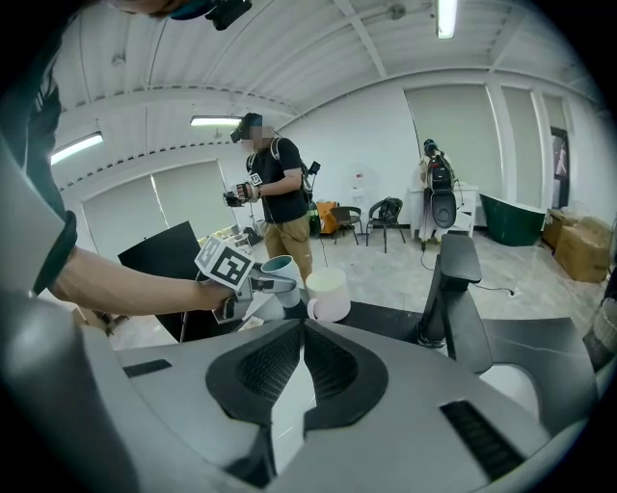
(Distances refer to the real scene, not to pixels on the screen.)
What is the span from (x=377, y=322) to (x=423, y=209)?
201.5cm

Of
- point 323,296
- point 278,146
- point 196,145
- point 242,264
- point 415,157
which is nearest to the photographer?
point 242,264

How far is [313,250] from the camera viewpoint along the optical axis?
2465mm

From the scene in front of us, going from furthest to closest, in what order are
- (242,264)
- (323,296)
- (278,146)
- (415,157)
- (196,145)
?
(196,145)
(415,157)
(278,146)
(323,296)
(242,264)

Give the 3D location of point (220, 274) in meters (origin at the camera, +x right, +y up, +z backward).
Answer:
(-0.133, -0.044, -0.200)

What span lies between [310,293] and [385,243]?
6.018 feet

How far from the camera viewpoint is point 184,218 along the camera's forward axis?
2700 millimetres

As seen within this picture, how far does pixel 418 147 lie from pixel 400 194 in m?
0.821

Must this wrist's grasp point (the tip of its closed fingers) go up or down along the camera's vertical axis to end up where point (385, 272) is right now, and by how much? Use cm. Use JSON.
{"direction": "down", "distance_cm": 24.5}

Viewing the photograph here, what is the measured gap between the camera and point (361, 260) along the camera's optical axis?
1.833m

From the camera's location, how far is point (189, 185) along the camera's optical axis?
2663mm

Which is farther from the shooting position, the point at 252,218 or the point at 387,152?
the point at 252,218

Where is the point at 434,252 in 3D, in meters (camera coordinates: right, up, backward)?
(1.598, -0.082, -1.485)

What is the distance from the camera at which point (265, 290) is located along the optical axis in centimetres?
26.7

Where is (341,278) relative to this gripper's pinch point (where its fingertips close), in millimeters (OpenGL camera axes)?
(76, -12, -176)

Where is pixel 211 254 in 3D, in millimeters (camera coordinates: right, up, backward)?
(-146, -13, -199)

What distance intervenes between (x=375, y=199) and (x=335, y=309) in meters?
2.632

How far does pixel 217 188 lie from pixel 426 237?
14.366ft

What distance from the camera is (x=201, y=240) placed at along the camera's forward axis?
3011mm

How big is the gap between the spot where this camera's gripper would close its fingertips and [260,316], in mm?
334

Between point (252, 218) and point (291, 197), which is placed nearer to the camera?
point (291, 197)

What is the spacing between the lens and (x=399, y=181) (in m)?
2.060

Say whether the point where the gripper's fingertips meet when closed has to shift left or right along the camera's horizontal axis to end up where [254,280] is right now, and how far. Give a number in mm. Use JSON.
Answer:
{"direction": "left", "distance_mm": 89}

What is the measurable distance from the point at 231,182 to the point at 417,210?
4042 millimetres

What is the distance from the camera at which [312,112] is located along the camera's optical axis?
229.2 cm

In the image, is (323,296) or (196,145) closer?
(323,296)

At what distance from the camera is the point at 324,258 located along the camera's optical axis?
2.131 meters
